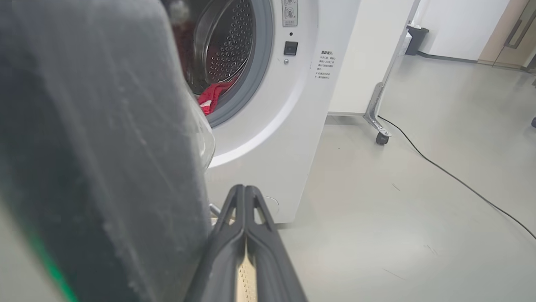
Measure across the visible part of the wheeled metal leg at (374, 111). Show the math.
Real size ≈ 23.6 cm
Edge pixels: (372, 94), (380, 144)
Size in the image = √((380 - 372)² + (144 - 94)²) = 51 px
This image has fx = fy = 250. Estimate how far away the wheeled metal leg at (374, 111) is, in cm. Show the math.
Depth = focal length × real size / size in the image = 250 × 23.6 / 51 = 115.7 cm
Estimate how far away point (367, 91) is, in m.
1.104
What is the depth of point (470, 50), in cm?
266.2
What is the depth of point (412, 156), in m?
1.049
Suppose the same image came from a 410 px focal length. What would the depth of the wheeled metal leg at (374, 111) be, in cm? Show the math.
Depth = focal length × real size / size in the image = 410 × 23.6 / 51 = 189.7 cm
